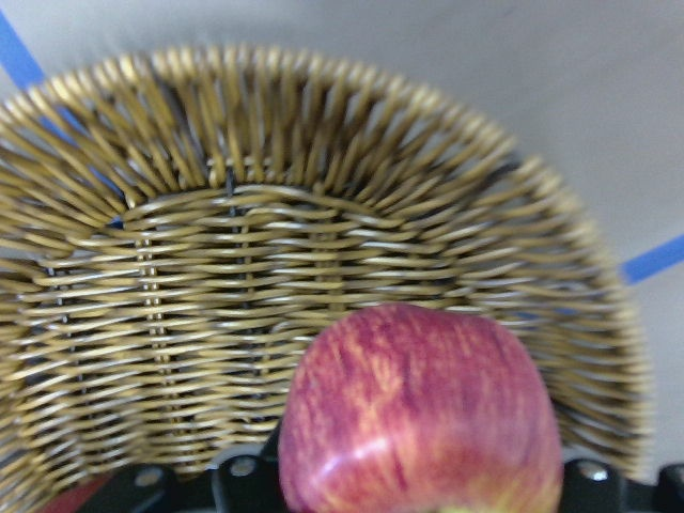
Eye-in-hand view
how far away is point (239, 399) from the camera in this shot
198 mm
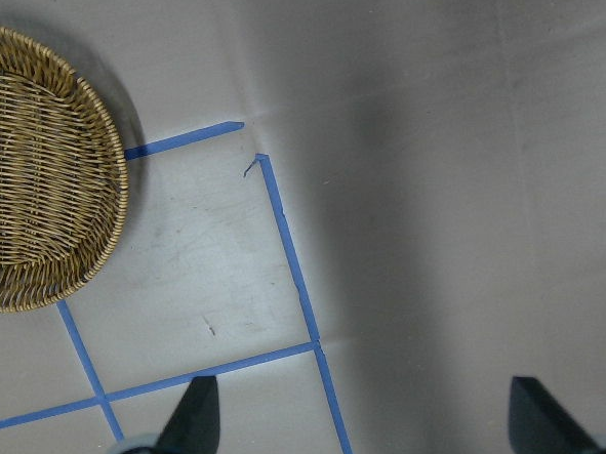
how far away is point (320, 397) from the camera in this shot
523 mm
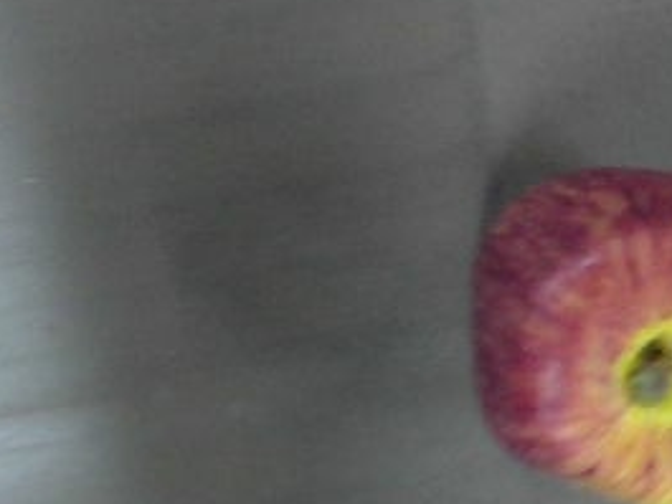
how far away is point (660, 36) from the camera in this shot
293 mm
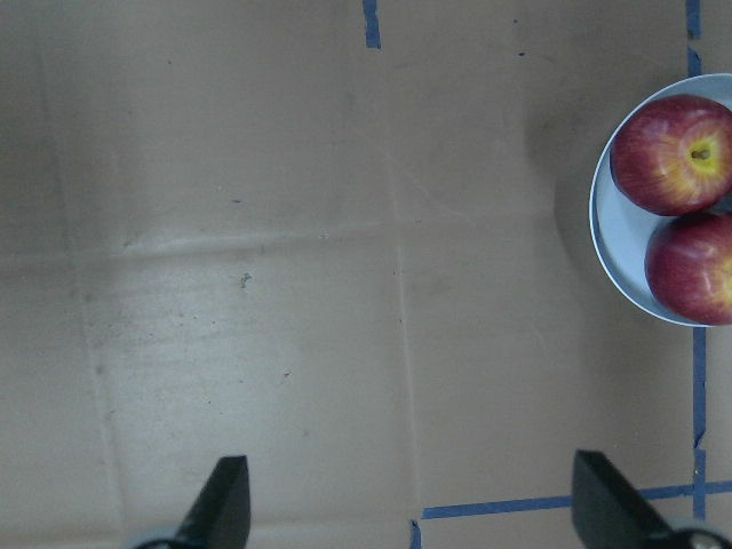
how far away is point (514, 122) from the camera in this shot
398 mm
